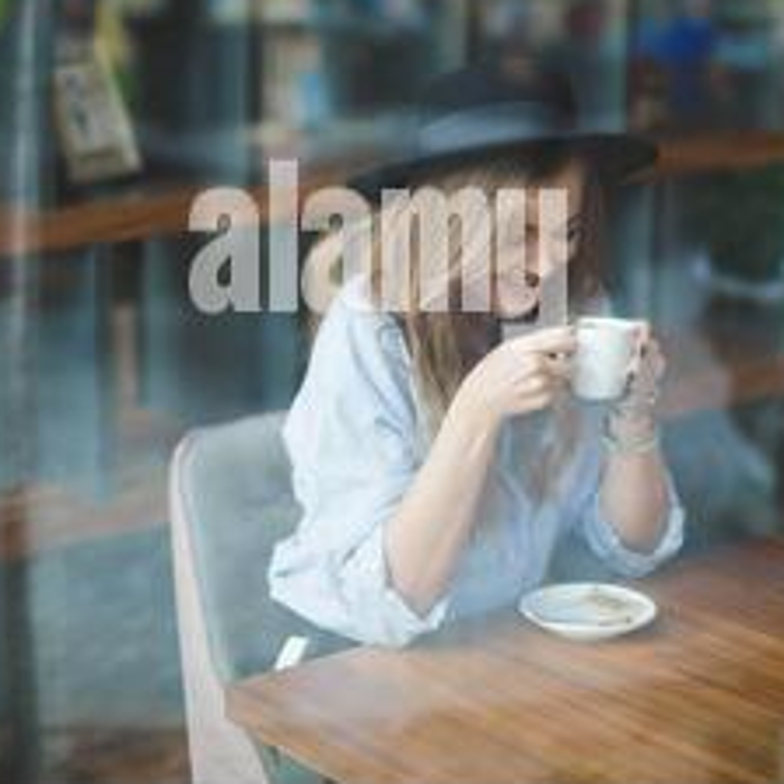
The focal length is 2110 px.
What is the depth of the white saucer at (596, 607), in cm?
216.2
